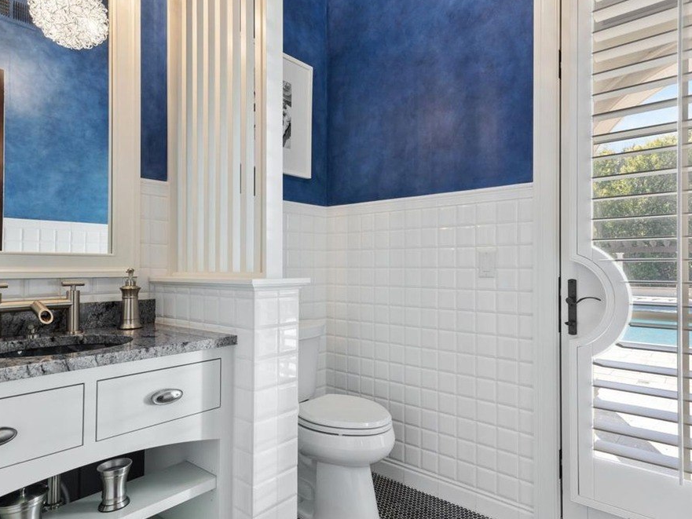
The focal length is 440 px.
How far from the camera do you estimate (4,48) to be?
64.2 inches

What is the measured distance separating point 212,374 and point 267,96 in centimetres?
94

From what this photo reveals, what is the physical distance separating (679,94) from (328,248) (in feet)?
5.91

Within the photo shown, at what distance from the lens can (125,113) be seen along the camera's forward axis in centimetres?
187

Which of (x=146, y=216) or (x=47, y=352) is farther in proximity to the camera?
(x=146, y=216)

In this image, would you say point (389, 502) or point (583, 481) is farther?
point (389, 502)

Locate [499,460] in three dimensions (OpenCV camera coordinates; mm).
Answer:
(664, 868, 1838)

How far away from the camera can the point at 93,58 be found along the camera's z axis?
1809 millimetres

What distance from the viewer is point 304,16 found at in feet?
8.45

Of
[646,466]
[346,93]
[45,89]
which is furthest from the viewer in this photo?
[346,93]

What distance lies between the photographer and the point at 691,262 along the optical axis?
136 cm

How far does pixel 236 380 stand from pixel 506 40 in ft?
5.76

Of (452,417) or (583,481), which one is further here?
(452,417)

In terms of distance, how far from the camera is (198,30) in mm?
1882

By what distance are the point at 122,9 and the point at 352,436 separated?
1.94m

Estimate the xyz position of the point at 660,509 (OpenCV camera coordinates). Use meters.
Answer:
(1.08, 0.86, 1.40)

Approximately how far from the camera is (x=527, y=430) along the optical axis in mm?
1754

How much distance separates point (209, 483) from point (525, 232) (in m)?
1.50

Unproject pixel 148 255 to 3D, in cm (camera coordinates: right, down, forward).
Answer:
(-81, -2, 193)

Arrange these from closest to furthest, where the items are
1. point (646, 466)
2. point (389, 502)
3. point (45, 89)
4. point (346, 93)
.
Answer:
1. point (646, 466)
2. point (45, 89)
3. point (389, 502)
4. point (346, 93)

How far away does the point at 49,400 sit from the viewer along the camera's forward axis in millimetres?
1185

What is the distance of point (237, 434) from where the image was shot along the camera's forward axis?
1.50 metres

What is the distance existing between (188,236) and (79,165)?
0.45m
